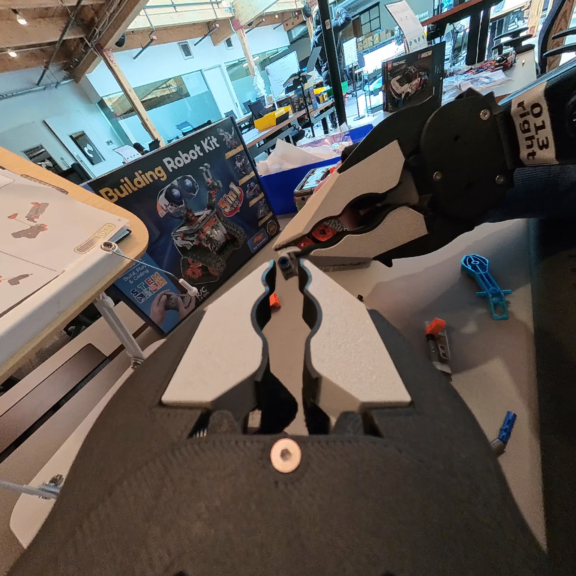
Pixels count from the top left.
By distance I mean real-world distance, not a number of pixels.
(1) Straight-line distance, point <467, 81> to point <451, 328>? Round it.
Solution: 187 cm
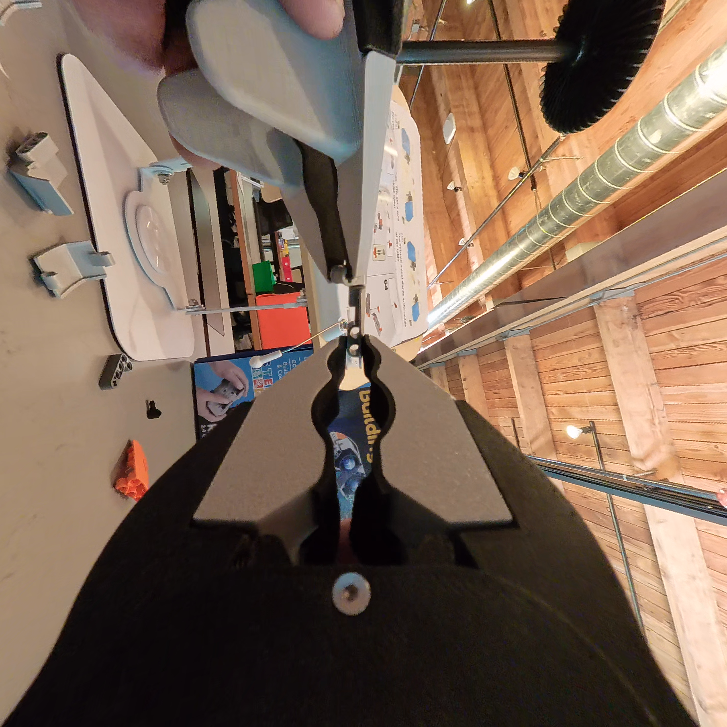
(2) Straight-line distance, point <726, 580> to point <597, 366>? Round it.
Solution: 165 cm
